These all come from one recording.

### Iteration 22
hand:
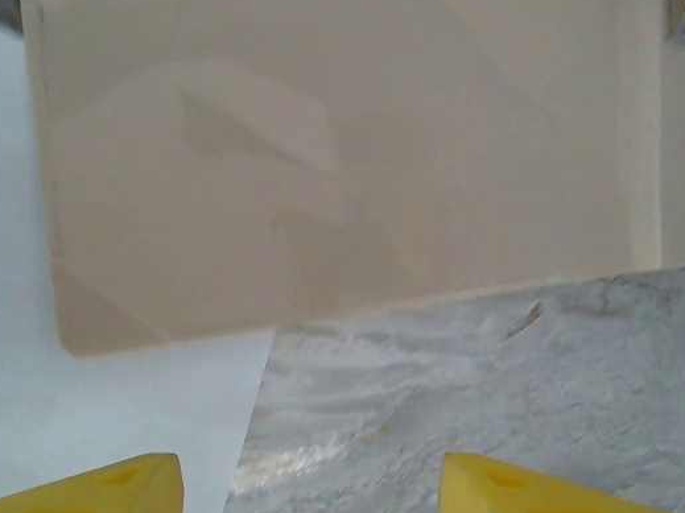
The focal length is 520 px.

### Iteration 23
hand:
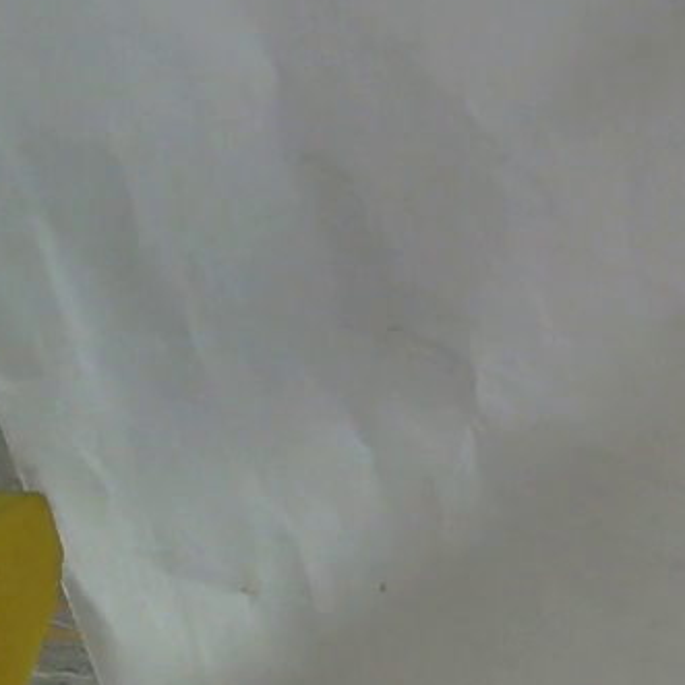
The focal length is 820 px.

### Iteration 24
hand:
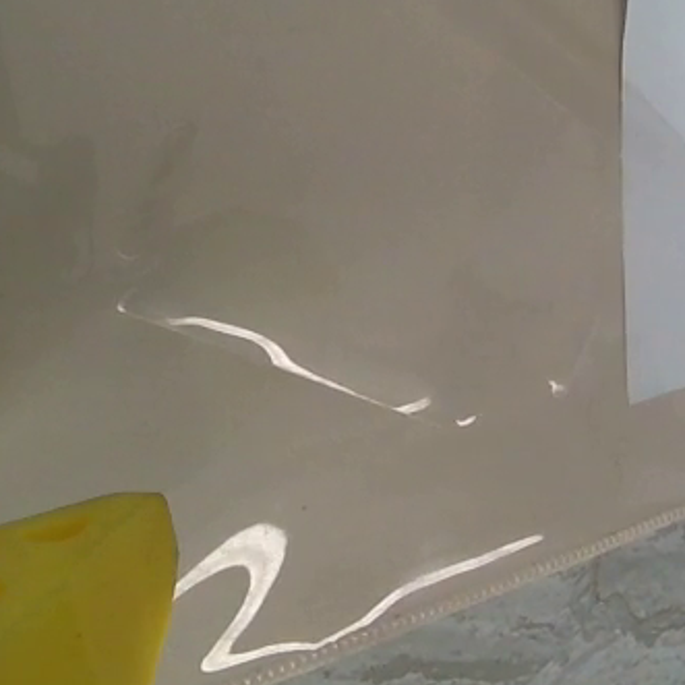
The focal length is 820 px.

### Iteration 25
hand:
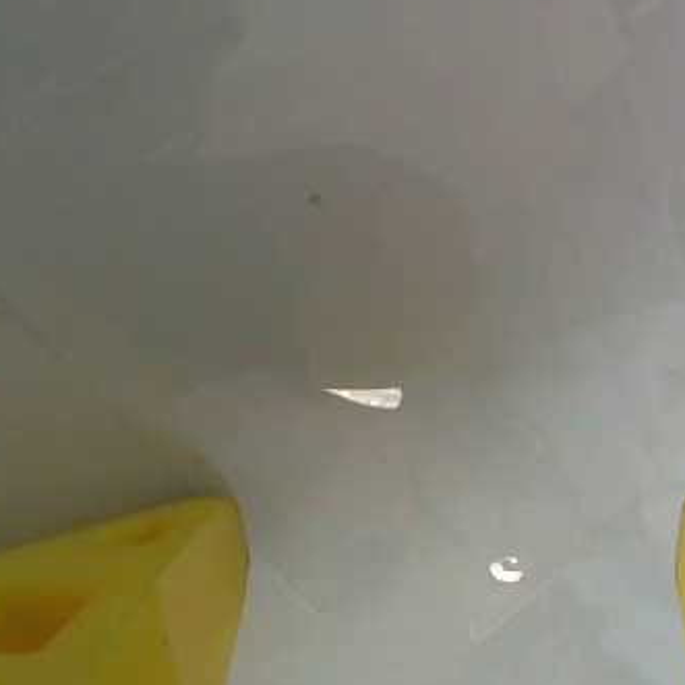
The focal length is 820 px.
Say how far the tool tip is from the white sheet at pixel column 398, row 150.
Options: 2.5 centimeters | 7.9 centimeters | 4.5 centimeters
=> 4.5 centimeters
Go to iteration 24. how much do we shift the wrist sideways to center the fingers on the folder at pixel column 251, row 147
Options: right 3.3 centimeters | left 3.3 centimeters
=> left 3.3 centimeters
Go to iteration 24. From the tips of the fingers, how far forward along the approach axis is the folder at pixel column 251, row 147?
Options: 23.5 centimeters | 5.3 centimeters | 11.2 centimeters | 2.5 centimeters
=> 5.3 centimeters
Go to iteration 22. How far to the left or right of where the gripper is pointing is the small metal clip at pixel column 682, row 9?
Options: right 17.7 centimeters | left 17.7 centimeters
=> right 17.7 centimeters
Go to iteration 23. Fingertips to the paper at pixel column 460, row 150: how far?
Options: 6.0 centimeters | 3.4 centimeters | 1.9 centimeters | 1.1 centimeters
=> 6.0 centimeters
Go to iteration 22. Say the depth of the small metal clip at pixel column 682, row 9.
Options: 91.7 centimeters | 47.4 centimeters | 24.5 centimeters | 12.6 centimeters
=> 24.5 centimeters
